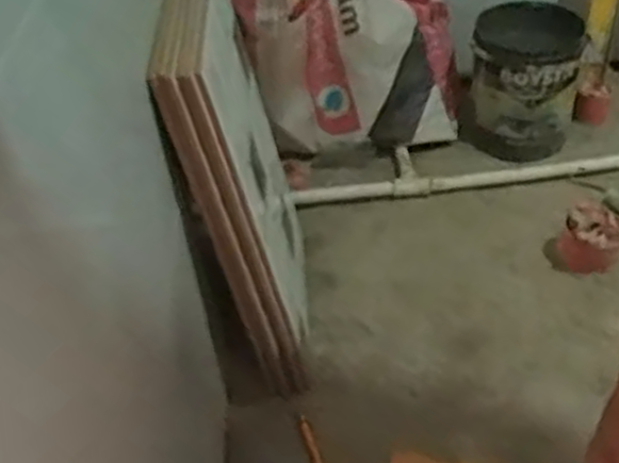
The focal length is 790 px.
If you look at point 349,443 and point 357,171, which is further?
point 357,171

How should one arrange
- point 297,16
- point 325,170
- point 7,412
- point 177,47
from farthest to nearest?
1. point 325,170
2. point 297,16
3. point 177,47
4. point 7,412

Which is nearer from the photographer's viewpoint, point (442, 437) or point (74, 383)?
point (74, 383)

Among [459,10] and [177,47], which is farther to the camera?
[459,10]

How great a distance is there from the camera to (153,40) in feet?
2.50

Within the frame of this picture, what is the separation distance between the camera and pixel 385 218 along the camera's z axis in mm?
1272

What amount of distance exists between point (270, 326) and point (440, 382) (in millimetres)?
257

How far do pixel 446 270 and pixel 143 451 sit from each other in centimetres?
55.1

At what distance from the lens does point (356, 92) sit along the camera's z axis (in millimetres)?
1316

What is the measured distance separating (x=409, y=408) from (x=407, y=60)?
629mm

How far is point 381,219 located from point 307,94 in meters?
0.25

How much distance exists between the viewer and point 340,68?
4.548ft

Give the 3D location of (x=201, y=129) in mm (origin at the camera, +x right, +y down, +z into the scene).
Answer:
(-103, -98, 760)

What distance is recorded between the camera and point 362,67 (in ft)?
4.28

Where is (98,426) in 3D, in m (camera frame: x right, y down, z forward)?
(-0.203, 0.187, 0.764)

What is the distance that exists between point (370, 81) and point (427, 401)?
1.844 feet

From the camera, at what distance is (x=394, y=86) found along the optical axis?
134.0 centimetres

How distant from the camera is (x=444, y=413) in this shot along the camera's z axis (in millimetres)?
965

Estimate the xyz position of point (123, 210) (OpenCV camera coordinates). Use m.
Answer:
(-0.165, -0.019, 0.704)

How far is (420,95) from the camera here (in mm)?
1374

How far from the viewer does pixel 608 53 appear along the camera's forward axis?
51.91 inches

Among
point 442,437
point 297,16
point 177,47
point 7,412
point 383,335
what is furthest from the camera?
point 297,16

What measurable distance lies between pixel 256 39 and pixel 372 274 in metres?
0.41
